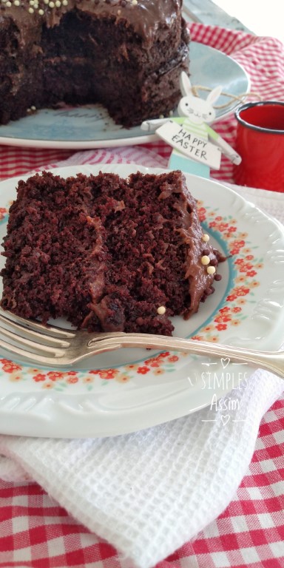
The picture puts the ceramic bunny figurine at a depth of 24.7 in.
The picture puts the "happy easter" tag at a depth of 24.4 in.
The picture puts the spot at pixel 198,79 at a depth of 28.3 in.
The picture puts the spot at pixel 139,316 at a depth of 18.3 in.
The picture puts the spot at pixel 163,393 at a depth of 16.6 in.
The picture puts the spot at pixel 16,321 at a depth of 18.4 in.
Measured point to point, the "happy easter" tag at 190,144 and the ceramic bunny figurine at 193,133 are 0.5 in apart.
